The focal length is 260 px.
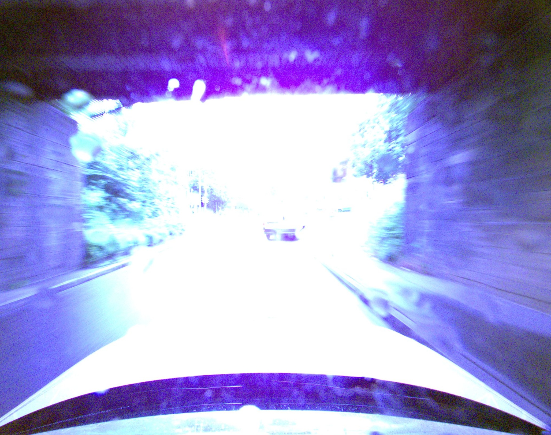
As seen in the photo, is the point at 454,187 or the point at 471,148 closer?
the point at 471,148

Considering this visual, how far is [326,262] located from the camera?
7.56 metres

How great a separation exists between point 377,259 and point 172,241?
9372 mm

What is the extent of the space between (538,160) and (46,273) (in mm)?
9147

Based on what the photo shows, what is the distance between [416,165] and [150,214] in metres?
12.2

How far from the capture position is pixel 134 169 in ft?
44.7

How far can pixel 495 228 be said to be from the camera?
448cm

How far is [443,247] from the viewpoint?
568 cm

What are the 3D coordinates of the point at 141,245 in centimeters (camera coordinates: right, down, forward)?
(-525, 108, 978)

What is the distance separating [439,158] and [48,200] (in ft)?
28.9

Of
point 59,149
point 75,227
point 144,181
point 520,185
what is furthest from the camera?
point 144,181

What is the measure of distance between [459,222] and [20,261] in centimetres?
868

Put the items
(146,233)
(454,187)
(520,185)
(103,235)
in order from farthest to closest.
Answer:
(146,233) > (103,235) > (454,187) > (520,185)

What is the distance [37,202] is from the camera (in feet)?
17.5

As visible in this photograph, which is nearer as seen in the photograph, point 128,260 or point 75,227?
point 75,227

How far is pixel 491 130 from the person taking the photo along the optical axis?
4.59 meters

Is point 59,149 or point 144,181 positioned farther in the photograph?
point 144,181

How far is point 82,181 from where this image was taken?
684 cm

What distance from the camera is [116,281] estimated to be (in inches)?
234

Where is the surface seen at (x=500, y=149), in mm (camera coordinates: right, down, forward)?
(3550, -1067, 4417)

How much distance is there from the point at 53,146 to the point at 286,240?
10.5m

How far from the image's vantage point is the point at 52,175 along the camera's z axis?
19.0ft

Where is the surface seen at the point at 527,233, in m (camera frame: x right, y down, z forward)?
(3.56, 0.22, 4.00)
